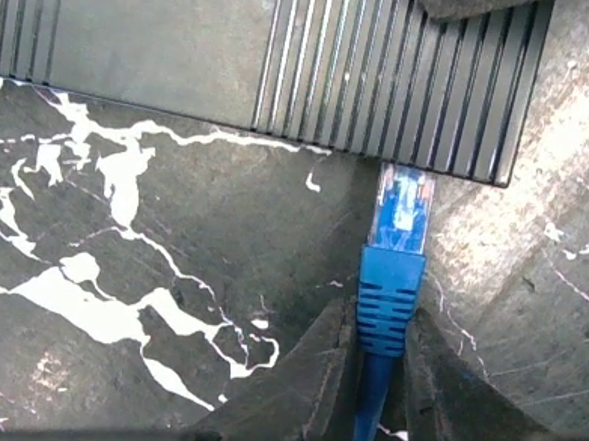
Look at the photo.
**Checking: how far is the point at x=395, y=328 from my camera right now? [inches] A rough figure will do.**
5 in

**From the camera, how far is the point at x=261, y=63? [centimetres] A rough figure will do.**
12 cm

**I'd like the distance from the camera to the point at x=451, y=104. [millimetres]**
120 mm

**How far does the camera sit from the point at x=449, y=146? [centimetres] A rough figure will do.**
12 cm

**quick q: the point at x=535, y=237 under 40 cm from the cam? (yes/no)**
yes

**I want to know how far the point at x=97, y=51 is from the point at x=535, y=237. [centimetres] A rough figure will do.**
10 cm

